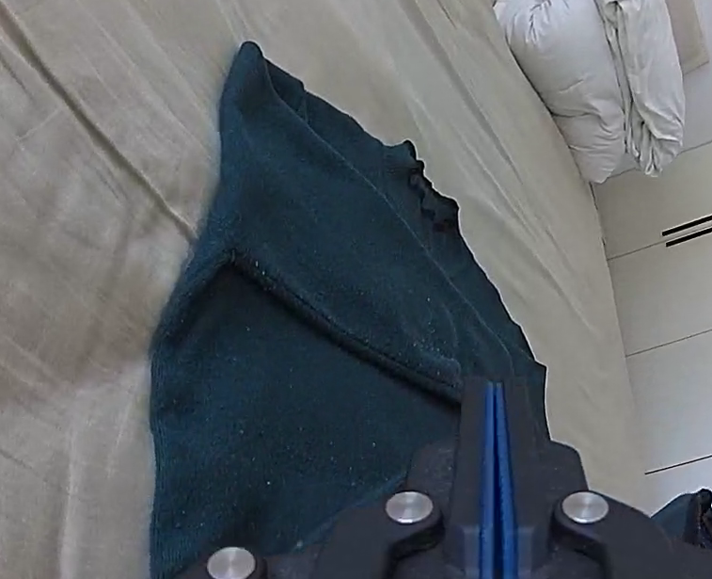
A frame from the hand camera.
In the comparison between the spot at pixel column 510, row 225 and the spot at pixel column 673, row 393, the closer to the camera is the spot at pixel column 510, row 225.
The camera is separated from the spot at pixel column 670, row 496 by 6 feet.
The spot at pixel column 629, row 143 lies at a distance from the spot at pixel column 670, row 496 of about 4 feet.
From the lens, the spot at pixel column 686, row 193 is about 7 feet away.
Along the camera's viewing axis, the spot at pixel column 629, row 143 is 5 feet out.
The Euclidean distance from the spot at pixel column 36, row 324 to the spot at pixel column 673, row 393 measures 7 feet.
The direct distance between the spot at pixel column 686, row 193 and the spot at pixel column 510, row 225 works out to 6 feet.
